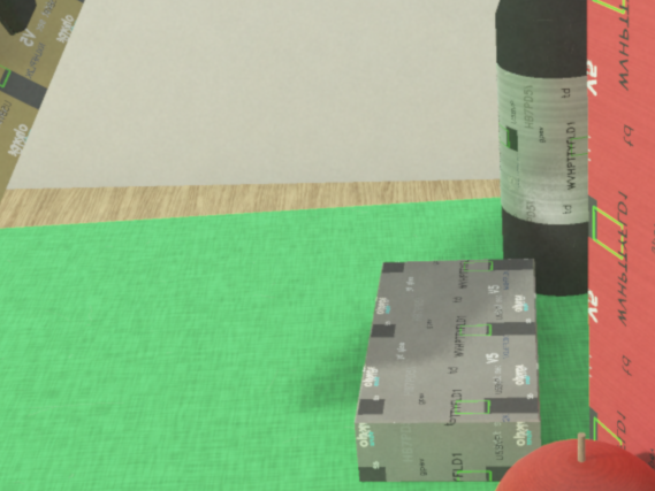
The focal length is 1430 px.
I'd like to know how much farther the spot at pixel column 368, row 292 is than the box at column 450, row 373 from where the camera is. Measure in mm.
=> 135
From the camera, how far is the spot at pixel column 522, row 426? Measure in mm.
=> 563
Guess how far the spot at pixel column 606, row 306 is from the lens. Measure in mm.
=> 513
